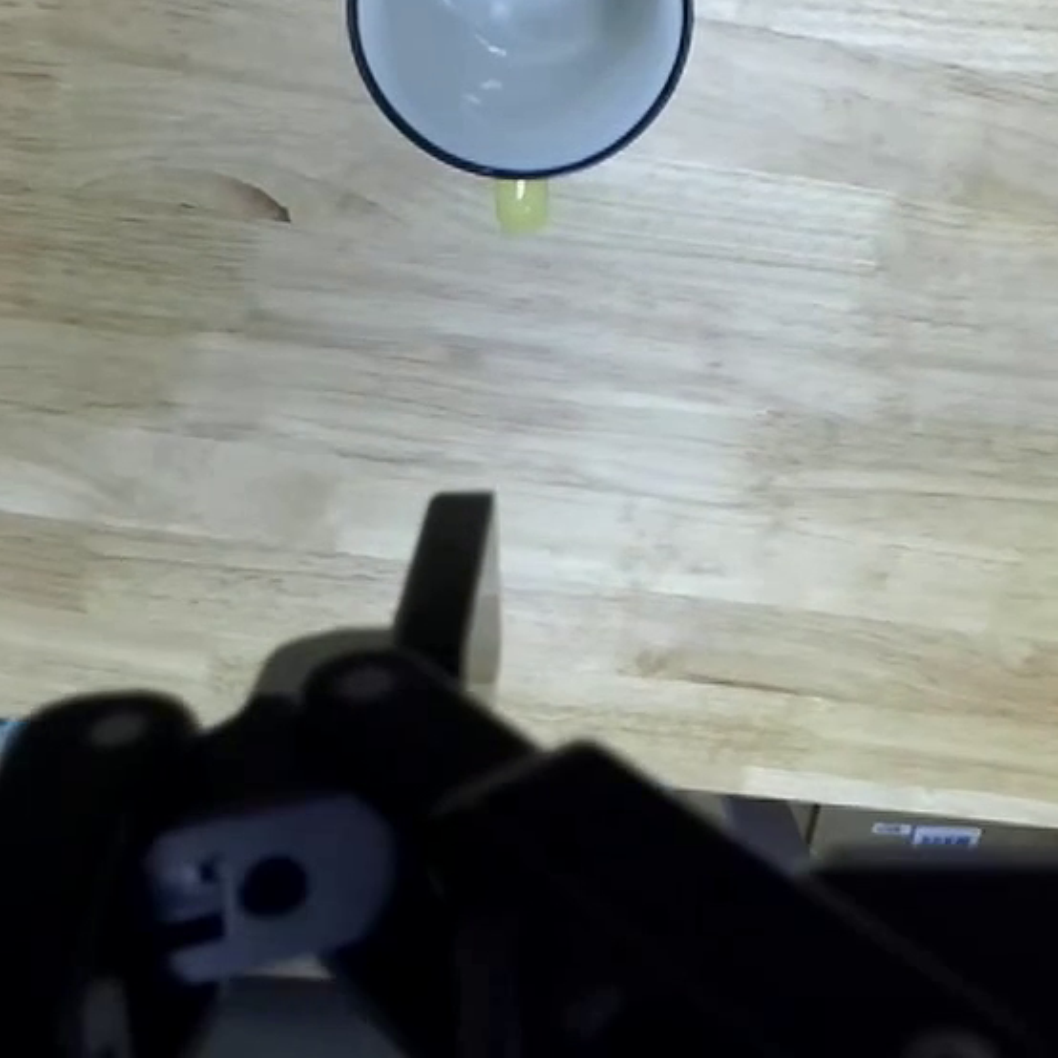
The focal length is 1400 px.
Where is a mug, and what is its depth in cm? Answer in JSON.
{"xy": [518, 8], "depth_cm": 46.7}
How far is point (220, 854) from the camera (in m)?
0.111
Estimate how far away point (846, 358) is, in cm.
55.9
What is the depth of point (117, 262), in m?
0.521
